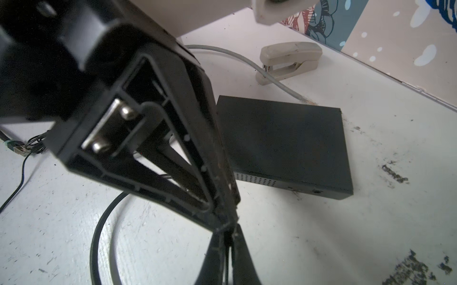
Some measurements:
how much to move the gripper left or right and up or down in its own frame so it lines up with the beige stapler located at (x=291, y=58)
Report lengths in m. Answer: Move 0.099m to the right and 0.081m up.
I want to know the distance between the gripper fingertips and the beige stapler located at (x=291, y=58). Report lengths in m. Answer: Looks like 0.243m.
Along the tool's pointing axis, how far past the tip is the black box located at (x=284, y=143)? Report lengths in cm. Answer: 10.2cm or so.
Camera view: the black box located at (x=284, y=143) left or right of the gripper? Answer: It's right for the black box located at (x=284, y=143).
